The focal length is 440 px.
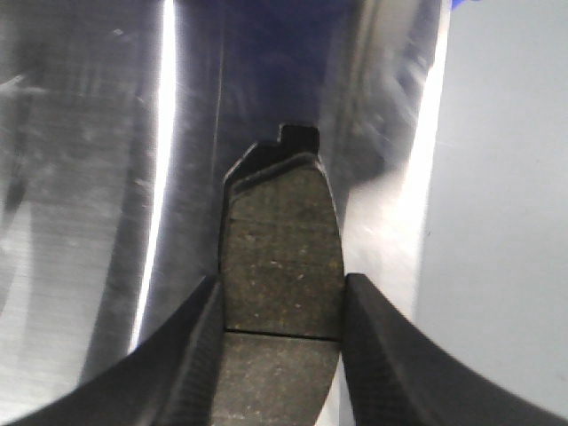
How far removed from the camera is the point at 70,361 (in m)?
0.252

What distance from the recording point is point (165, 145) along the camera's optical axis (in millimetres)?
256

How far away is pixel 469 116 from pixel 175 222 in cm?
88.7

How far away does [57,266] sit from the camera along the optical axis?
255mm

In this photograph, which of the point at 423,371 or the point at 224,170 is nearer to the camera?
the point at 423,371

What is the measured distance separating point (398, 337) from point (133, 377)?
4.8 cm

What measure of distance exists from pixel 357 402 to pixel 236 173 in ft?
0.560

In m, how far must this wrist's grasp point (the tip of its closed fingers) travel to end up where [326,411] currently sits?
0.153

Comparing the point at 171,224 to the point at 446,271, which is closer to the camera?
the point at 171,224

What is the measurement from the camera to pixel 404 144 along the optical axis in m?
0.249

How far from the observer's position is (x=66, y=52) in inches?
10.20

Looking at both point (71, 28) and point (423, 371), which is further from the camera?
point (71, 28)

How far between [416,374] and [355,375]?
0.105 feet

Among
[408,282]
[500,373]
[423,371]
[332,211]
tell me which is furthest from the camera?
[500,373]

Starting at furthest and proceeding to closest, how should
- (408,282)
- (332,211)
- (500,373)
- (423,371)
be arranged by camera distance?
(500,373) > (408,282) > (332,211) > (423,371)

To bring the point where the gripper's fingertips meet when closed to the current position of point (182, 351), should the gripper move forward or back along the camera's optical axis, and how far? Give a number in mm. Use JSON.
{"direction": "back", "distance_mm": 42}

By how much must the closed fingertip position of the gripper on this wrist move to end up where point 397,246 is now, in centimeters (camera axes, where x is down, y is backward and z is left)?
(-0.3, -12.5, -6.4)

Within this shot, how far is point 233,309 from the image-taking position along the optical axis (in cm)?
11.5

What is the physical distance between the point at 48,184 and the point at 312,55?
17.1 cm

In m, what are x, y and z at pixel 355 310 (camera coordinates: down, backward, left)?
(0.026, -0.102, -0.017)

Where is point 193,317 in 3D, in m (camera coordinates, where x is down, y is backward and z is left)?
(0.025, -0.093, 0.019)

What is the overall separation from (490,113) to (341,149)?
0.862m

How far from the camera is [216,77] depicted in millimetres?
256

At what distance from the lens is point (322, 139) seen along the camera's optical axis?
0.250 meters

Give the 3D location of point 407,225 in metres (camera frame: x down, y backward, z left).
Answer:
(0.015, -0.246, -0.070)

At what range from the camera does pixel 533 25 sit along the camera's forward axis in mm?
974

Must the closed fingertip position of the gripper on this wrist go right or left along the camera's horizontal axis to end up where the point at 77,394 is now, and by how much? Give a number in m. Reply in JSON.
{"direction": "left", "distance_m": 0.030}
